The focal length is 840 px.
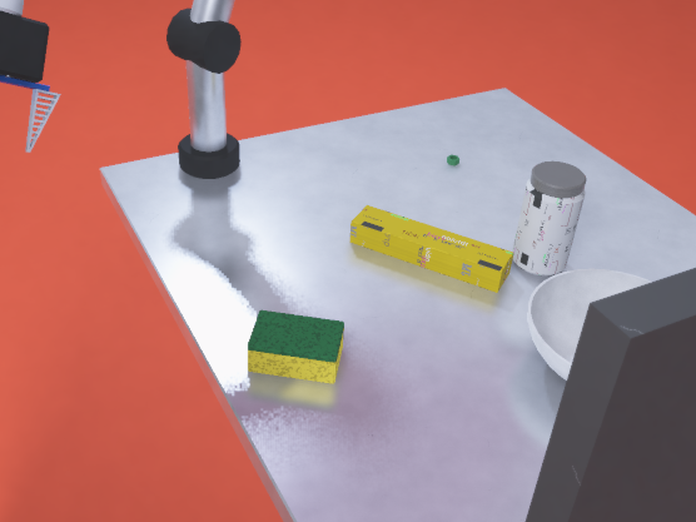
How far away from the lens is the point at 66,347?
202.3 cm

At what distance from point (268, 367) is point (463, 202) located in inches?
16.68

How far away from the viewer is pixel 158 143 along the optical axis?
2.850 meters

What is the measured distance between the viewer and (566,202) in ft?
3.131

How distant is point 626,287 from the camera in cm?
93.8

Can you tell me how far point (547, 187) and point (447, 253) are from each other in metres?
0.137

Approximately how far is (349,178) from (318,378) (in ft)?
1.336

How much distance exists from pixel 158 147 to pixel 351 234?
75.94 inches

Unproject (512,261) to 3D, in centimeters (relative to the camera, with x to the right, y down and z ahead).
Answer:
(20.3, 0.0, 104.3)

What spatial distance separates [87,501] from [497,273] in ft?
3.576

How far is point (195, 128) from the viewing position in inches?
44.54

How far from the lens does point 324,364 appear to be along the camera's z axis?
2.746ft

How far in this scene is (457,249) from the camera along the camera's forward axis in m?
0.999

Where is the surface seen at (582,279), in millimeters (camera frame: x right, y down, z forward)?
(260, 21, 940)

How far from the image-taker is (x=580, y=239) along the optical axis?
1089 mm

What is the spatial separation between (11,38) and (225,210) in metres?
0.340

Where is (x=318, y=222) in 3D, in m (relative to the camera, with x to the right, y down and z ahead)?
(-0.038, -0.050, 1.088)

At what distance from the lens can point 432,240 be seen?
1011 millimetres
